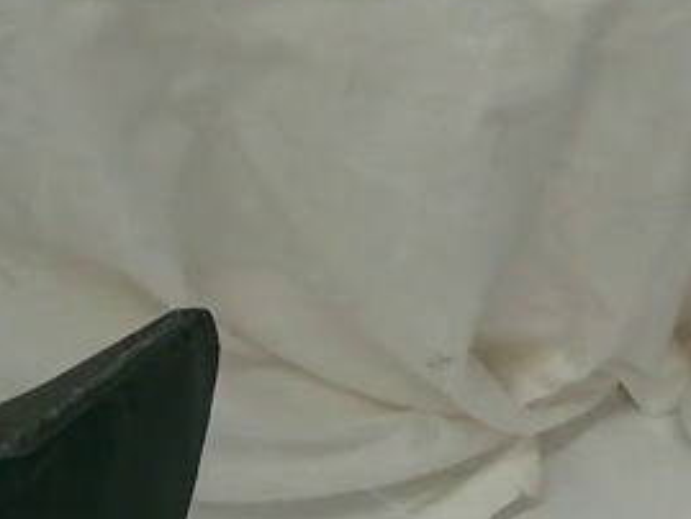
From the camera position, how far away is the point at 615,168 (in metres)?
0.338

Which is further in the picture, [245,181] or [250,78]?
[245,181]

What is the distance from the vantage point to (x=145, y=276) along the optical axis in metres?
0.330

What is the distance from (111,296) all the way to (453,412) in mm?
165

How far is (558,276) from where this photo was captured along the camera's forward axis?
381 millimetres

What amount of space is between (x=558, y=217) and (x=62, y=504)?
273mm

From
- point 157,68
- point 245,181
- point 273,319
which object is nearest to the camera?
point 157,68

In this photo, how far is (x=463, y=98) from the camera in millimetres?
293

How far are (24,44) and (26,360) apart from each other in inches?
4.81

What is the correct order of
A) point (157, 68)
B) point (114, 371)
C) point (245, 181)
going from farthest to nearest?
point (245, 181) → point (157, 68) → point (114, 371)

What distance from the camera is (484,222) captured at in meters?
0.329

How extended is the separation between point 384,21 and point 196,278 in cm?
11.2

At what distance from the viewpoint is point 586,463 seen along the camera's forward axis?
483mm

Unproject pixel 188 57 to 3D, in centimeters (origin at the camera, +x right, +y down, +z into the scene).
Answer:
(-4.2, -5.5, 28.2)

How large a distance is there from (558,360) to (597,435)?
0.083 m

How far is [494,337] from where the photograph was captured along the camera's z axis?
1.376ft

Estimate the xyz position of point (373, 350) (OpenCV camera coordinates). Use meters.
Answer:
(0.012, 0.034, 0.381)

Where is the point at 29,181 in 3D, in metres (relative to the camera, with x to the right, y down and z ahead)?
(-0.088, -0.023, 0.298)

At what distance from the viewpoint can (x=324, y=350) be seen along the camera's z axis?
0.383 metres

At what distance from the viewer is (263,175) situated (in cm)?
31.6

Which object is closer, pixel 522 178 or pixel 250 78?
pixel 250 78

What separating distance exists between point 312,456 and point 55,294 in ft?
0.476

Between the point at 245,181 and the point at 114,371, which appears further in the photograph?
the point at 245,181
